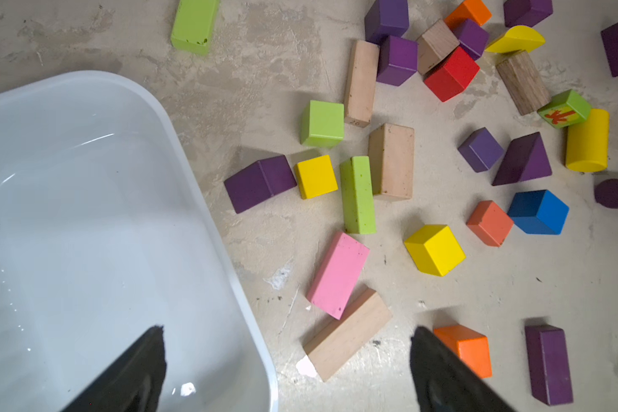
Q: sideways + vertical offset from gripper axis to the green cube at pixel (192, 32)
(in inches)
A: Needs 3.2 in left and 3.3 in up to point at the green cube at pixel (192, 32).
Q: The pink block right of the gripper?
A: yes
Q: In this image, how far are the gripper's fingertips from the cylinder at pixel (586, 146)? (in inches)
A: Close to 14.6 in.
Q: Still short of the pink block after the jaws advance 2 in straight ahead?
A: yes
